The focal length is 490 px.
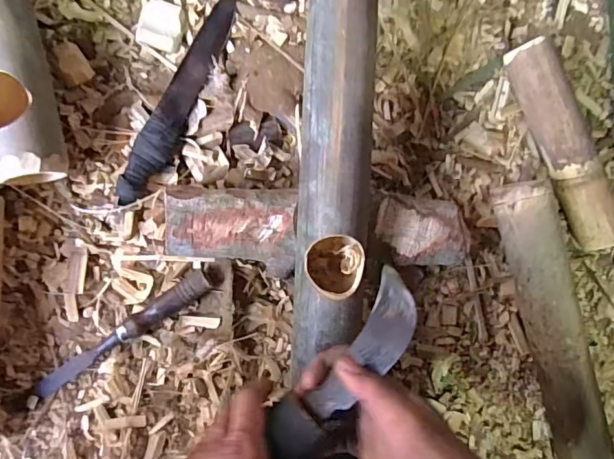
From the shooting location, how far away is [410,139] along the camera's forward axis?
0.59 metres

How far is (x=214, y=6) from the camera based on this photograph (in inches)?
21.77

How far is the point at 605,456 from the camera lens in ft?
1.82

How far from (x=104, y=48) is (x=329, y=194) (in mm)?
305

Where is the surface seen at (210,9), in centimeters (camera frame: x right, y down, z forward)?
(-10.9, -24.8, 55.2)

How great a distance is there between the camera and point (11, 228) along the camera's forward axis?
1.684ft

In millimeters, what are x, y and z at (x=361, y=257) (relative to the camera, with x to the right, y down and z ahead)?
(54, 27, 484)

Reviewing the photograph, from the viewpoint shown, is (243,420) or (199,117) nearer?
(243,420)

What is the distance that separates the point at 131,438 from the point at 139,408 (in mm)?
33

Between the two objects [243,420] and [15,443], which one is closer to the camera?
[243,420]

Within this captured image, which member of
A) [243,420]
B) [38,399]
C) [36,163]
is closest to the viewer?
[243,420]

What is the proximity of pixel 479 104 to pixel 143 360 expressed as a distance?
1.631ft

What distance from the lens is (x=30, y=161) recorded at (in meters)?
0.46

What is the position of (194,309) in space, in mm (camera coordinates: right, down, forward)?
(-123, 88, 537)

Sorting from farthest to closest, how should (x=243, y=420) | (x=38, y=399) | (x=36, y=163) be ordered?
1. (x=38, y=399)
2. (x=36, y=163)
3. (x=243, y=420)

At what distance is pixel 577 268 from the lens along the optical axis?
0.62m

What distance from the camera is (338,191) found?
45.7 cm

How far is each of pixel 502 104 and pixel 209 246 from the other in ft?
1.31

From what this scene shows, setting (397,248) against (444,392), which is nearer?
(397,248)

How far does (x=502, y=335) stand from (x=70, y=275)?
505 mm

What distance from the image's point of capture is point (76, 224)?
0.53 metres

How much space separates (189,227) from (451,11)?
16.12 inches

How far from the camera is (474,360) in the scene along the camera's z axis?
0.60 meters
